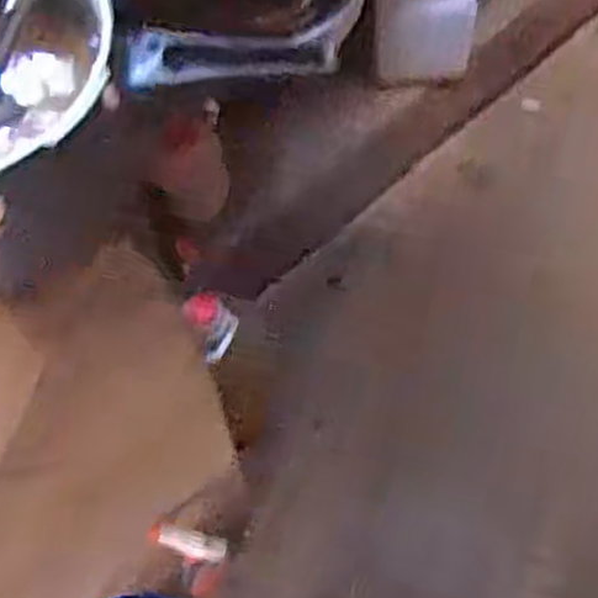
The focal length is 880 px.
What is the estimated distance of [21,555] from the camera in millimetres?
857

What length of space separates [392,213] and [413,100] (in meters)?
0.211

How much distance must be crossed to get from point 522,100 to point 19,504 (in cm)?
126.2

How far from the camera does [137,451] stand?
931 mm

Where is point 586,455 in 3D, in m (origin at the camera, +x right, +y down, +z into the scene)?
(0.561, 0.308, 1.674)

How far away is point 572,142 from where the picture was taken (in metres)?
1.708

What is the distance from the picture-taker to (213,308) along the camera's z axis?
1156 mm

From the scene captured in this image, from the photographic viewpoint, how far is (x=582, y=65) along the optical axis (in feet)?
5.516

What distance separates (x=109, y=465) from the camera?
0.905m

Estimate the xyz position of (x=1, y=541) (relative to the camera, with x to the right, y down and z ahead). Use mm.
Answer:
(-277, 229, 821)

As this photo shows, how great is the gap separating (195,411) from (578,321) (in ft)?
3.318

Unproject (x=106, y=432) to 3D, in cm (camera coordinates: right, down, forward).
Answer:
(-19.0, 13.4, 87.6)

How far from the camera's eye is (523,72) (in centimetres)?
169.8

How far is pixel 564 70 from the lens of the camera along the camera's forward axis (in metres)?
1.690

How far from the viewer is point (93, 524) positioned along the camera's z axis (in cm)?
92.7
